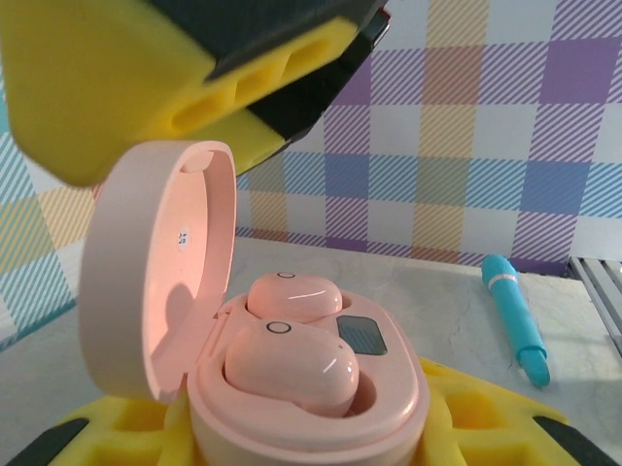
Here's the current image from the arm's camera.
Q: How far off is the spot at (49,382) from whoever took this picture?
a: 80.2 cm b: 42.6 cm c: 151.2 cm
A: b: 42.6 cm
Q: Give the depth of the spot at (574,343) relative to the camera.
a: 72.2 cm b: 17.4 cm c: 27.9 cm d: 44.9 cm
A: d: 44.9 cm
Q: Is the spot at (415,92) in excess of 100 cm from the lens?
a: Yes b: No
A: b: No
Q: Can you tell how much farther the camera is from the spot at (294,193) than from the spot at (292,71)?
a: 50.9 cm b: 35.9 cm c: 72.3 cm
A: c: 72.3 cm
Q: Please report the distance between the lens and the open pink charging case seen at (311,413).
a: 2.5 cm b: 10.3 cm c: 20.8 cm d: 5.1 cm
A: d: 5.1 cm
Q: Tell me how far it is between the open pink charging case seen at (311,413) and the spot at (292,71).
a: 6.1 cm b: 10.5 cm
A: a: 6.1 cm
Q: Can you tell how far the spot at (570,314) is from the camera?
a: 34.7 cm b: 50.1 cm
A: b: 50.1 cm
